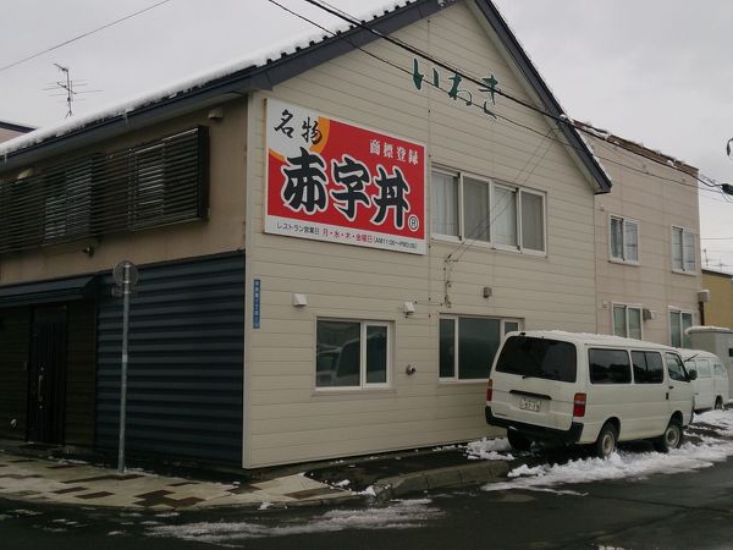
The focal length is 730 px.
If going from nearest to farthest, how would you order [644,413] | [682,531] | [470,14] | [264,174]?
[682,531] < [264,174] < [644,413] < [470,14]

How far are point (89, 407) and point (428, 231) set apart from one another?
6.73 metres

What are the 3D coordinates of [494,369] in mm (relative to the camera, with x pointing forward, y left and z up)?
(12257, -2147, -1592)

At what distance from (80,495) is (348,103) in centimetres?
709

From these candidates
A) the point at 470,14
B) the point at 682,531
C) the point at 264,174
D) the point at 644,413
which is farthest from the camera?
the point at 470,14

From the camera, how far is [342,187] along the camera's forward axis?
11.7m

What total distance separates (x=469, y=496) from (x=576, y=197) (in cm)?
957

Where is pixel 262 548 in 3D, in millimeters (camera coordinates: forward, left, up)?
(6770, 966, -2526)

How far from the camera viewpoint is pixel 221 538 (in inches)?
282

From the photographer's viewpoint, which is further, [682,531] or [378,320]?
[378,320]

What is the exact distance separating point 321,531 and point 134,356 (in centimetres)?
579

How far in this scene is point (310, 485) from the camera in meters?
9.65

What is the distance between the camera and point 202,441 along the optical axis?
10795 millimetres

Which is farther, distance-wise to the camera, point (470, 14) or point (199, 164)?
point (470, 14)

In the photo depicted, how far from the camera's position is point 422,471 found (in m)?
10.4

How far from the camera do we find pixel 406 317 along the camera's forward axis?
12633 millimetres

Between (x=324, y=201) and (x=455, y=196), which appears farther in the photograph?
(x=455, y=196)

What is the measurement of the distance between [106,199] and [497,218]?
756cm

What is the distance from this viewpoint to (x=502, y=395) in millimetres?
11990

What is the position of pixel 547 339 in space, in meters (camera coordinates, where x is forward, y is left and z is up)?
(11.72, -2.92, -1.03)

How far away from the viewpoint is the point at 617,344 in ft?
40.1

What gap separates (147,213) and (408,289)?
14.9ft

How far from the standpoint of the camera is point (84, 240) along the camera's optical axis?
43.4 feet
